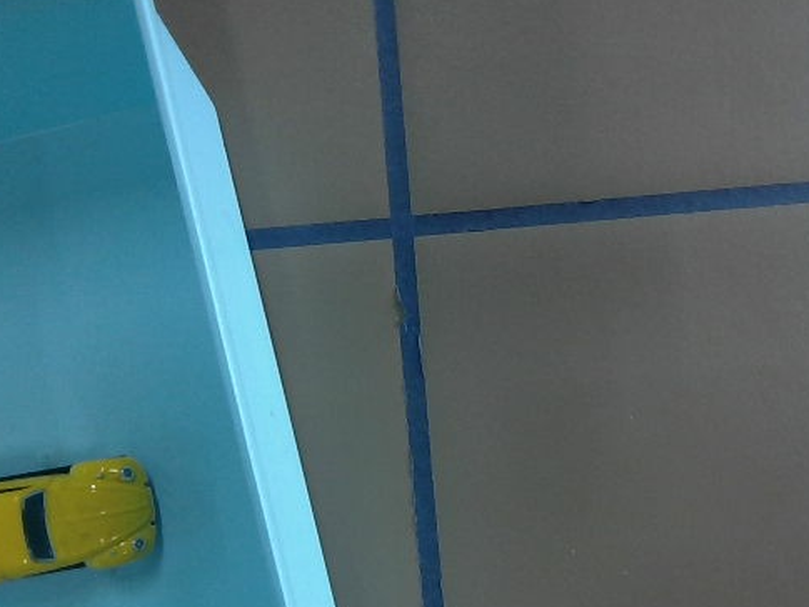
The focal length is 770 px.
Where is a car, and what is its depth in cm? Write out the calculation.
Location: (89, 512)
Opposite edges: (41, 470), (56, 569)
Span in the image = sqrt((56 - 41)^2 + (569 - 470)^2) = 100 px
Physical span ≈ 4.7 cm
Distance from the camera = focal length * physical span / span in the image = 770 * 4.7 / 100 = 36.2 cm
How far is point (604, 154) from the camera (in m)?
0.374
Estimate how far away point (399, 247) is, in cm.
37.1
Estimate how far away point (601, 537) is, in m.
0.369
